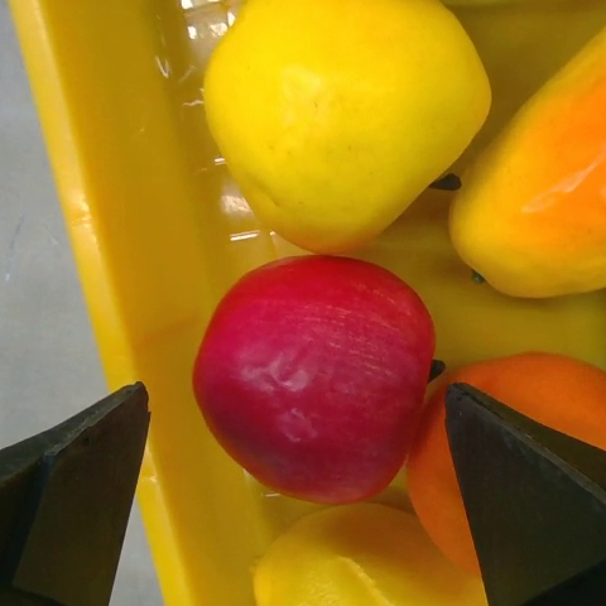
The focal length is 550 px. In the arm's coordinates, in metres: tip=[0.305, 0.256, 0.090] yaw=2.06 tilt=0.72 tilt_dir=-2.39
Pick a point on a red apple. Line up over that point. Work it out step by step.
Red apple: at (317, 347)
Spot straight below the gripper: (296, 407)
Offset right in the image ≈ 0.006 m
Offset up in the image ≈ 0.017 m
Image right, in the arm's axes = (cos(yaw), sin(yaw)) = (cos(2.06), sin(2.06)) = (-0.470, 0.883)
Image up, in the arm's axes = (-sin(yaw), cos(yaw)) = (-0.883, -0.470)
Move = offset right × image right + offset up × image up = 0.006 × (-0.470, 0.883) + 0.017 × (-0.883, -0.470) = (-0.018, -0.003) m
New position = tip + move = (0.305, 0.256) + (-0.018, -0.003) = (0.287, 0.253) m
Distance to move = √((-0.018)² + (-0.003)²) = 0.018 m
Lined up to begin with (within 0.02 m)? 0.018 < 0.02, so yes
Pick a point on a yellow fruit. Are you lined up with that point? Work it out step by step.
Yellow fruit: at (346, 87)
Spot straight below the gripper: (296, 407)
Offset right in the image ≈ 0.015 m
Offset up in the image ≈ 0.078 m
Image right, in the arm's axes = (cos(yaw), sin(yaw)) = (cos(2.06), sin(2.06)) = (-0.470, 0.883)
Image up, in the arm's axes = (-sin(yaw), cos(yaw)) = (-0.883, -0.470)
Move = offset right × image right + offset up × image up = 0.015 × (-0.470, 0.883) + 0.078 × (-0.883, -0.470) = (-0.076, -0.023) m
New position = tip + move = (0.305, 0.256) + (-0.076, -0.023) = (0.229, 0.233) m
Distance to move = √((-0.076)² + (-0.023)²) = 0.079 m
Lined up (within 0.02 m)? 0.079 ≥ 0.02, so no
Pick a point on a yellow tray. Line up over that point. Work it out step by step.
Yellow tray: at (168, 236)
Spot straight below the gripper: (296, 407)
Offset right in the image ≈ -0.057 m
Offset up in the image ≈ 0.046 m
Image right, in the arm's axes = (cos(yaw), sin(yaw)) = (cos(2.06), sin(2.06)) = (-0.470, 0.883)
Image up, in the arm's axes = (-sin(yaw), cos(yaw)) = (-0.883, -0.470)
Move = offset right × image right + offset up × image up = -0.057 × (-0.470, 0.883) + 0.046 × (-0.883, -0.470) = (-0.014, -0.072) m
New position = tip + move = (0.305, 0.256) + (-0.014, -0.072) = (0.291, 0.184) m
Distance to move = √((-0.014)² + (-0.072)²) = 0.073 m
Lined up to begin with (within 0.02 m)? 0.073 ≥ 0.02, so no
